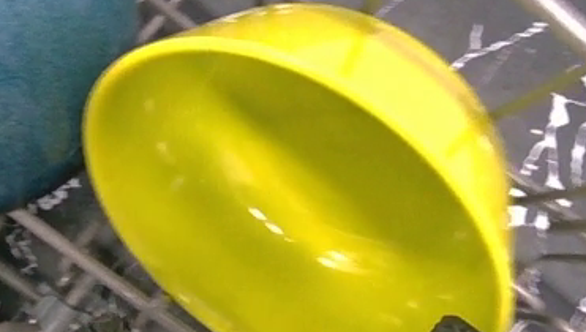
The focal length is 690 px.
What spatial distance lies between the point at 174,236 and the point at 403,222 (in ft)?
0.223

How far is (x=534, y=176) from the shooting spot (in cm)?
28.5

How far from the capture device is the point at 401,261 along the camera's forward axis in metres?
0.192

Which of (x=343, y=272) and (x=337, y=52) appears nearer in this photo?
(x=337, y=52)

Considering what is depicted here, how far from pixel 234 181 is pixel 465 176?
0.096 meters

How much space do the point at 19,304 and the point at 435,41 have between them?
194 mm

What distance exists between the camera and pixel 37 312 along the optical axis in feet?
0.710

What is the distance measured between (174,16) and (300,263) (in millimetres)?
115

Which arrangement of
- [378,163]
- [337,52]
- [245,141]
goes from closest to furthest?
[337,52] < [378,163] < [245,141]

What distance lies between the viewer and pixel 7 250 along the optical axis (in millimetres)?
261

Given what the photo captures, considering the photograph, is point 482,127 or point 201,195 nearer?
point 482,127

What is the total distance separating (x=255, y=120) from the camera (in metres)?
0.199

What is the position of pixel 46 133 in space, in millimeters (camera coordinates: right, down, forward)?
(-60, -8, 170)

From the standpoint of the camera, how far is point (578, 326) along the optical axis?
0.280 meters

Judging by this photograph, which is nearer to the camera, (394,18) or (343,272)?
(343,272)

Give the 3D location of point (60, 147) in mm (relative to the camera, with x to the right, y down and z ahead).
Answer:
(-59, -4, 177)

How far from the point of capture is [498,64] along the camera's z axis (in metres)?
0.288

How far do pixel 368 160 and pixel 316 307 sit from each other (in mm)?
49

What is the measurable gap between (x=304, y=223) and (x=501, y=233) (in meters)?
0.085

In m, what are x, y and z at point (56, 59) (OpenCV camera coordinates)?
(-0.055, -0.024, 0.163)

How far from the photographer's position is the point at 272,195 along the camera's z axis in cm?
21.2

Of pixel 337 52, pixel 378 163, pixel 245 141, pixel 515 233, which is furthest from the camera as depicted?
pixel 515 233

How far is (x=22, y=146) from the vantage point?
0.167m
